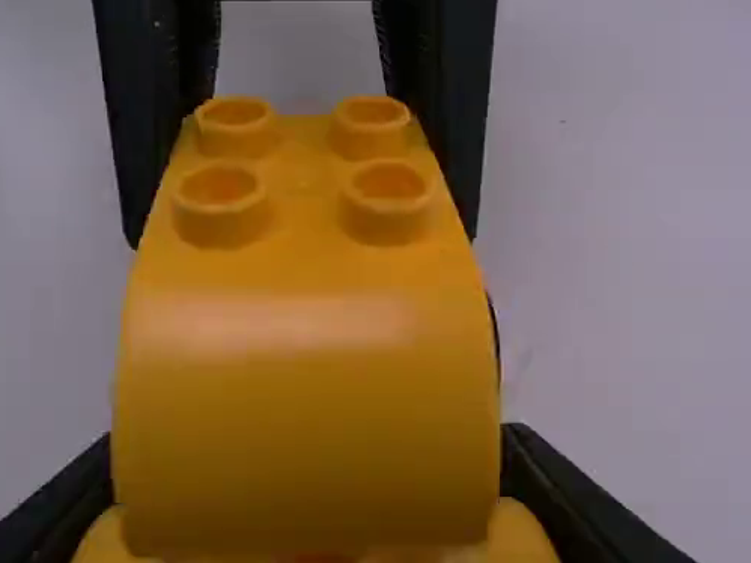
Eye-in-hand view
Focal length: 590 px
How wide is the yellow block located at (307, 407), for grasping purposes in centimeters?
3.4 cm
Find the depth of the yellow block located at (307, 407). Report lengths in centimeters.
5.2 cm
